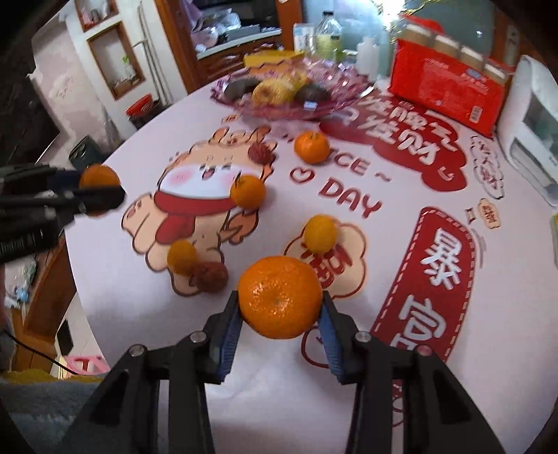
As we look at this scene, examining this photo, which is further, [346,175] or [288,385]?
[346,175]

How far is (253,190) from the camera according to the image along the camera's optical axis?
21.5cm

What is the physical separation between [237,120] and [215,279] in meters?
0.31

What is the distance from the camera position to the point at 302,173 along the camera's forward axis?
0.844 ft

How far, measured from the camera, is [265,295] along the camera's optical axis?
0.10 metres

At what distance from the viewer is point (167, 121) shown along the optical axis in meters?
0.41

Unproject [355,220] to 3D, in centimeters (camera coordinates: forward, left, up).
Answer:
(21.7, -8.0, 2.2)

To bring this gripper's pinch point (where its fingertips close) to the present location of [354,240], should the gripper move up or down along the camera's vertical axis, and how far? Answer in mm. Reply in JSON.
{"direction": "up", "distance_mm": 36}

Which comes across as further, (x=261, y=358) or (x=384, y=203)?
(x=384, y=203)

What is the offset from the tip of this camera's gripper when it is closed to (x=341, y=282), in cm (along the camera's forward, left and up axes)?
(5.8, -5.6, -0.2)

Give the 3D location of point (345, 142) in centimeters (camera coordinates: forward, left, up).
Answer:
(28.1, -9.7, 14.5)

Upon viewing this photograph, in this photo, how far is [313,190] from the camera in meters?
0.24

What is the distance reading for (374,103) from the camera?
0.34 metres

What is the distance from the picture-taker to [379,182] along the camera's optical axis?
238 mm

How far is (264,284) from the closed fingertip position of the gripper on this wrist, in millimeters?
35

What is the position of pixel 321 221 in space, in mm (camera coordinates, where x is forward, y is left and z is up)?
(191, -38, 17)

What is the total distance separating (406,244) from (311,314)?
0.512 feet

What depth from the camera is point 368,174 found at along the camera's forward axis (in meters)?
0.25

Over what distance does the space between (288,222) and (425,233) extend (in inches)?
6.16

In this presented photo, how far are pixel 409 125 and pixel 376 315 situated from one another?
0.34 m

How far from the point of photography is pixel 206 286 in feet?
0.59

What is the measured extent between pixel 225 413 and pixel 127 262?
8.43 inches

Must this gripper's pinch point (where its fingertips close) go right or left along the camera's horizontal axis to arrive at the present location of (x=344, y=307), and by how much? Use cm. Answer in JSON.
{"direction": "right", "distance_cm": 5.6}

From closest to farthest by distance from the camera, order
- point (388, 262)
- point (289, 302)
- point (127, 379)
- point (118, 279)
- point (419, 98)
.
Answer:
point (127, 379) < point (289, 302) < point (388, 262) < point (118, 279) < point (419, 98)

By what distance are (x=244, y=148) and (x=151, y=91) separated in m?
1.47

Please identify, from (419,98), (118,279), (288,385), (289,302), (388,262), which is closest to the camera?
(289,302)

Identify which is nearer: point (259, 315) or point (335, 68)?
point (259, 315)
